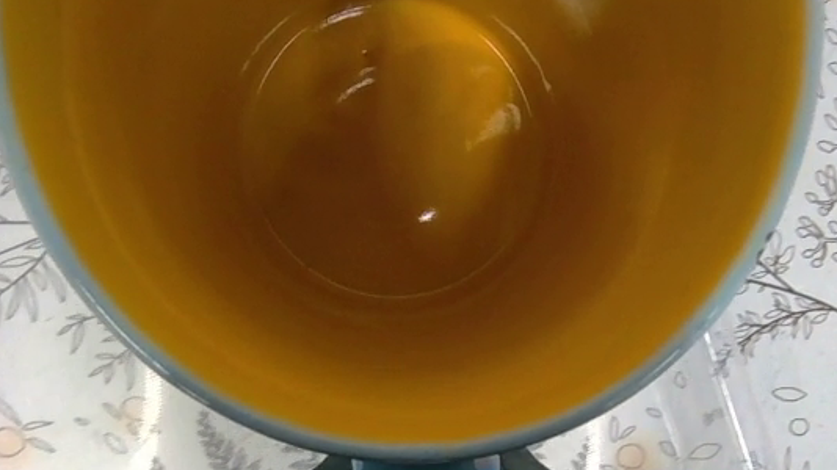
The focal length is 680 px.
| range to the mug from gripper tips (mm) | 54 |
